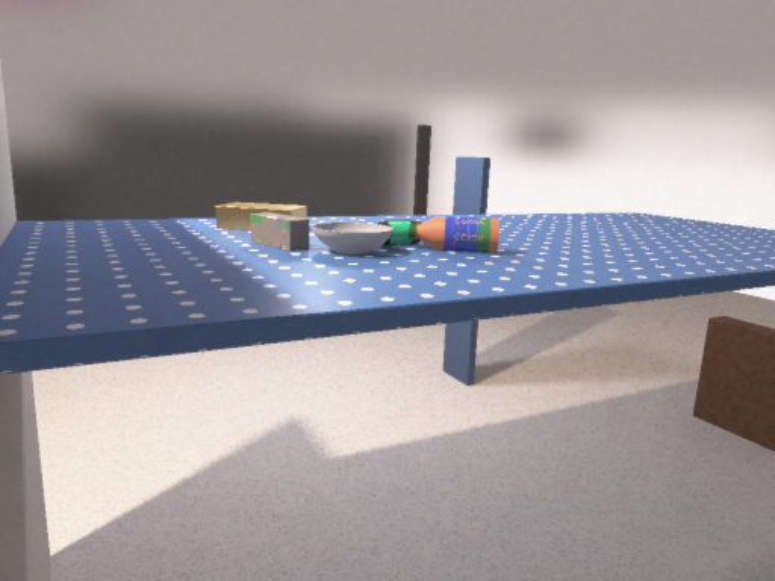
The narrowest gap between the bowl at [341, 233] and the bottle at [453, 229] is 45 millimetres.
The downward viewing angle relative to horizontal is 13 degrees.
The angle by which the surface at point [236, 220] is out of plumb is 0 degrees.
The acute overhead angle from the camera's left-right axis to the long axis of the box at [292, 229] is 45 degrees.
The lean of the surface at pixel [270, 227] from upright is 0 degrees.
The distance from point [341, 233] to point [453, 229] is 222 millimetres.
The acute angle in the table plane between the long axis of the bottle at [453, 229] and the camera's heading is 84 degrees.
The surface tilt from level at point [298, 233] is 90 degrees.
